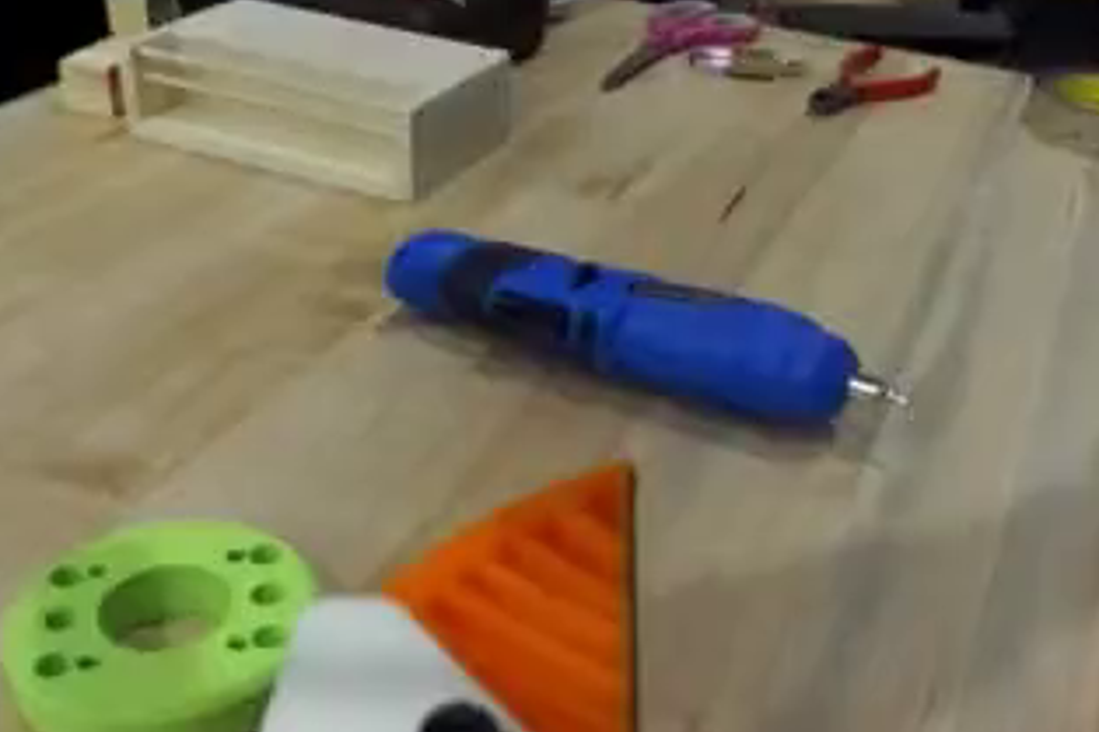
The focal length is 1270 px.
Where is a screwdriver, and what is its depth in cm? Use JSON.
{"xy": [722, 351], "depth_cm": 49.5}
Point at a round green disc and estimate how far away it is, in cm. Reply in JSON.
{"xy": [148, 625], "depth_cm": 39.1}
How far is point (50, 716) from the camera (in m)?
0.341
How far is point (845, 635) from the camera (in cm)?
41.5
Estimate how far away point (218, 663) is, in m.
0.355
